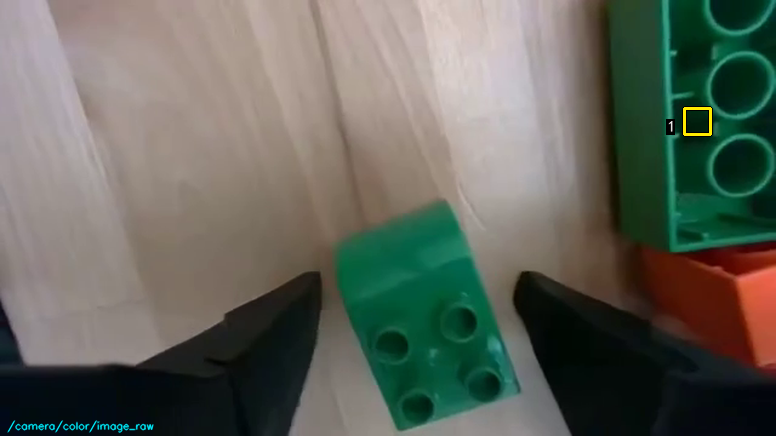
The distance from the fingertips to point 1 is 2.9 inches.
